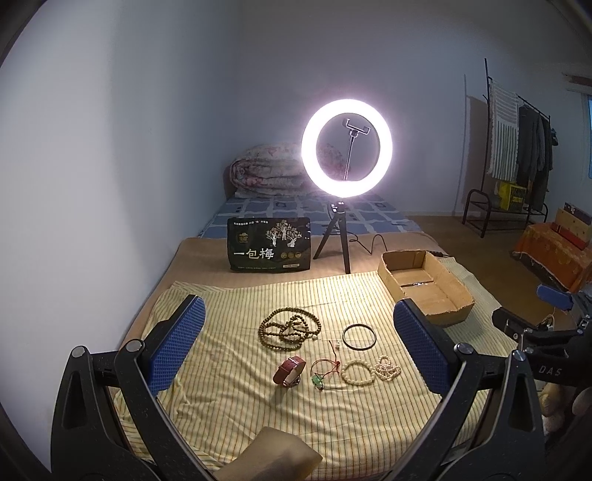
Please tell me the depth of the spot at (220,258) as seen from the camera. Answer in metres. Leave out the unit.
0.706
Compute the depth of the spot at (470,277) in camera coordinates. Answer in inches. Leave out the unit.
22.2
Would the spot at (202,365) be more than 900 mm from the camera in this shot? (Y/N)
N
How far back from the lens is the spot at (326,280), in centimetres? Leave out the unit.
60.4
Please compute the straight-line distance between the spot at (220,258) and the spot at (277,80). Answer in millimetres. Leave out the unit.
1510
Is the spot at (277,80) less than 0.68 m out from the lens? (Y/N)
N
